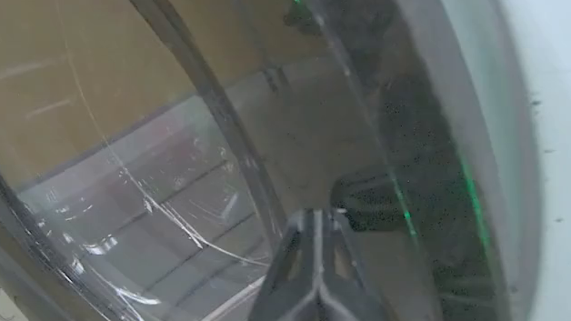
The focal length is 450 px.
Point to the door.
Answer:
(93, 145)

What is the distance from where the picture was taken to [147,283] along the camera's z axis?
1.217 ft

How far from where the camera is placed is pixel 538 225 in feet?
0.442

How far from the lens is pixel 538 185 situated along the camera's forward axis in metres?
0.129

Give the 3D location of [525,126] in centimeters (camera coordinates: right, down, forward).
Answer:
(6.9, -1.0, 12.4)

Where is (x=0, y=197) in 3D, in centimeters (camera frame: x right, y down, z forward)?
(-23.1, 3.1, 36.9)

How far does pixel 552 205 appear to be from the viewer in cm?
12.9

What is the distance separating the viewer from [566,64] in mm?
111

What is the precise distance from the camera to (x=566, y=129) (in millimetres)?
117

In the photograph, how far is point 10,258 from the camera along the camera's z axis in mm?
380

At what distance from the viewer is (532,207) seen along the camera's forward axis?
133 mm
